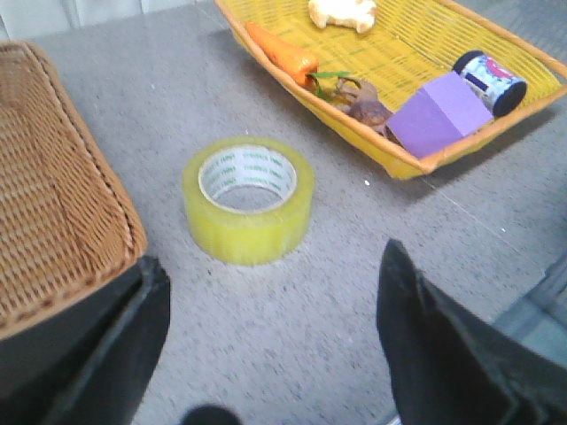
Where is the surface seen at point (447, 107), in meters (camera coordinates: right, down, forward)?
(0.149, -0.078, 0.398)

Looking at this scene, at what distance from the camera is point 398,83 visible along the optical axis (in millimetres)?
558

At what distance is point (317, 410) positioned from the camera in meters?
0.282

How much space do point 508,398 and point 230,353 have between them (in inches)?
10.44

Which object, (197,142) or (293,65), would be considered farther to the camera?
(293,65)

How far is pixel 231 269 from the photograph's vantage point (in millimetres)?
357

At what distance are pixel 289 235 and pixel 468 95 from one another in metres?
0.226

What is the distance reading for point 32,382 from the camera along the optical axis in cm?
6.2

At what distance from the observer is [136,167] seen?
17.13 inches

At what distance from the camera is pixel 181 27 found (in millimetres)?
659

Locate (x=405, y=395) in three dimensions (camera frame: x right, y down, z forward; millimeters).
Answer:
(27, 45, 98)

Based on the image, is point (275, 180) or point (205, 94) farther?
point (205, 94)

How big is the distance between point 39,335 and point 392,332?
0.247 ft

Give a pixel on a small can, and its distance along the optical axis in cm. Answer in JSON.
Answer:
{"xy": [489, 83], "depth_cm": 49.6}

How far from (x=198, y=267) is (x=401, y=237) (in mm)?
178

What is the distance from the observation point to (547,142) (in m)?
0.496

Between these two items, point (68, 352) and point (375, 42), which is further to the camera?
point (375, 42)

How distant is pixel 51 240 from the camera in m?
0.349
